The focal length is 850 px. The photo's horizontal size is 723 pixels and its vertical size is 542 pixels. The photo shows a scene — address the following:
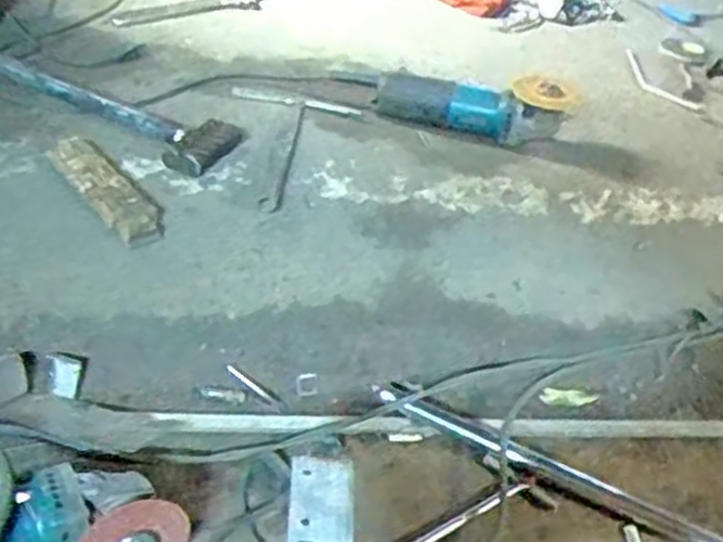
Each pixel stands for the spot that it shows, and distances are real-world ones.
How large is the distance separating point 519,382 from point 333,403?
183 millimetres

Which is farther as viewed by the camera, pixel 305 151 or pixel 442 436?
pixel 305 151

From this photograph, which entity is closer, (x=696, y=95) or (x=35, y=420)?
(x=35, y=420)

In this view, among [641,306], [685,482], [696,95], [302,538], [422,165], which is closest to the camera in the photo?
[302,538]

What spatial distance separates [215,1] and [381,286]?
74.0cm

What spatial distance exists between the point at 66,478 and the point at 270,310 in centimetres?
27.9

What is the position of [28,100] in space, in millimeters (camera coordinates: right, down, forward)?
(-402, -206, 1034)

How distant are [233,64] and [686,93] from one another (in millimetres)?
707

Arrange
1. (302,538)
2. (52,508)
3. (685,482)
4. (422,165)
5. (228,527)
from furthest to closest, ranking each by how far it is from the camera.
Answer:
(422,165) > (685,482) > (228,527) > (52,508) > (302,538)

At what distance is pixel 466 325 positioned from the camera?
85.8cm

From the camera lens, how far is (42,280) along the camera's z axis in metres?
0.863

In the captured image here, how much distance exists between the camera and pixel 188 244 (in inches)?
35.00

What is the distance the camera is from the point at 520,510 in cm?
72.5

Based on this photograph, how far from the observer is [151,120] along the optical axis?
1.048 metres

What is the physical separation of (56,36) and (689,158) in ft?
3.064

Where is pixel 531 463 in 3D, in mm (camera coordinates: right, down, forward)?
(152, 172, 760)

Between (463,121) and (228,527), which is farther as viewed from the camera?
(463,121)

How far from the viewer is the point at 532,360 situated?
33.17 inches

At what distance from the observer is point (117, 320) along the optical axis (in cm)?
81.6

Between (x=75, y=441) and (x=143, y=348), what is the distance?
0.121m

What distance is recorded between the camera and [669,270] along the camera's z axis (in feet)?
3.118

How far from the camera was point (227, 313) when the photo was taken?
0.835 meters

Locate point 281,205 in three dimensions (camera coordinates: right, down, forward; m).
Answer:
(-0.091, -0.074, 0.963)
